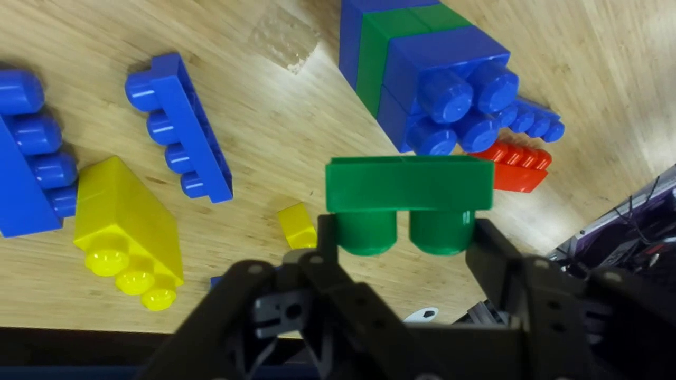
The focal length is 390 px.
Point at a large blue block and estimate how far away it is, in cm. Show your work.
Position in the image: (447, 73)
Edge pixels: (384, 86), (505, 66)
Size in the image = sqrt((505 - 384)^2 + (86 - 66)^2) = 123 px
Actual size ≈ 7.1 cm
Depth = focal length * actual size / size in the image = 390 * 7.1 / 123 = 22.5 cm
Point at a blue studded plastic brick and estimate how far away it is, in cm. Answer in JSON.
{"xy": [158, 87], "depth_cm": 25.2}
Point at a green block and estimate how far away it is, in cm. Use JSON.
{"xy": [388, 24], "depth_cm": 24.7}
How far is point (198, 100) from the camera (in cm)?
29.5
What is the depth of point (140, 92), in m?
0.255
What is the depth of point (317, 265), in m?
0.120
